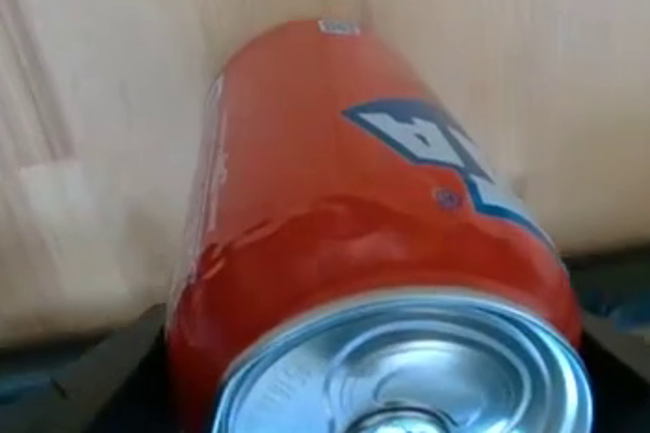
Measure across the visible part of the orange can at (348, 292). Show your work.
Physical span ≈ 5.3 cm
Edge pixels: (167, 318), (562, 262)
Span in the image = √((562 - 167)² + (318 - 262)²) = 399 px
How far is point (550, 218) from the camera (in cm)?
21.1
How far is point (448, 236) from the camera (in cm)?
7.3
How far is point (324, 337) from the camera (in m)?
0.07
